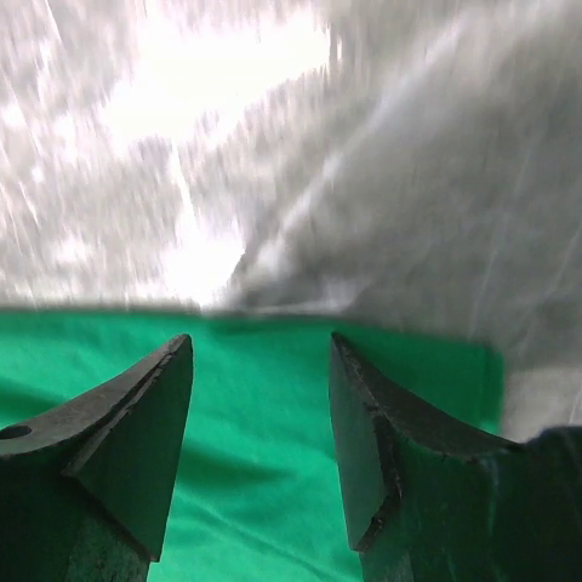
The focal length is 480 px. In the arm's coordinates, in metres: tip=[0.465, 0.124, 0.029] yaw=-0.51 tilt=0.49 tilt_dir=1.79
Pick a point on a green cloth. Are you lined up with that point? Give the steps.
Green cloth: pixel (256, 515)
Going straight down, the gripper lands at: (271, 327)
Offset right in the image ≈ -0.006 m
Offset up in the image ≈ -0.094 m
Image right, in the arm's axes = (cos(yaw), sin(yaw)) = (cos(-0.51), sin(-0.51)) = (0.873, -0.488)
Image up, in the arm's axes = (-sin(yaw), cos(yaw)) = (0.488, 0.873)
Move = offset right × image right + offset up × image up = -0.006 × (0.873, -0.488) + (-0.094) × (0.488, 0.873) = (-0.051, -0.079) m
Goal = tip + move = (0.465, 0.124) + (-0.051, -0.079) = (0.414, 0.045) m
Distance to move = √((-0.051)² + (-0.079)²) = 0.094 m
Lined up (within 0.02 m)? 0.094 ≥ 0.02, so no
